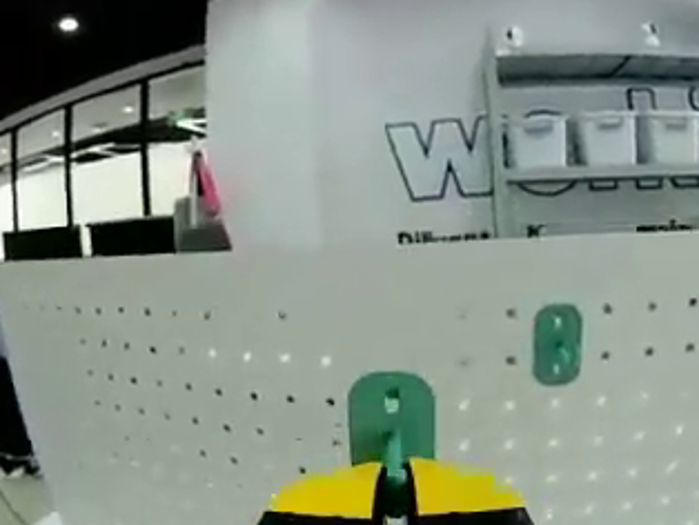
Depth of the plate near (232, 405) from the viewer, in m? Just the number.
Answer: 0.29
Say how far the green hook assembly near (392, 419) is from the plate near (232, 405). Use m. Just the number.
Answer: 0.19
Depth check: is the mounted hook near (557, 341) in front of the green hook assembly near (392, 419) from the camera's point of view?
Answer: no
Which object has the greater depth, pixel (199, 497) or pixel (270, 65)?
Answer: pixel (270, 65)
Please tell me whether pixel (5, 127) or pixel (495, 156) is farther from the camera.
Answer: pixel (5, 127)
What is the distance between the camera and pixel (466, 23), in m? Just the number.
Answer: 2.44
Tell me if pixel (506, 107) is nearer to the camera than 2m.
Answer: no
Give me the range from the camera to pixel (517, 132). Use m. Just the number.
Answer: 1.96
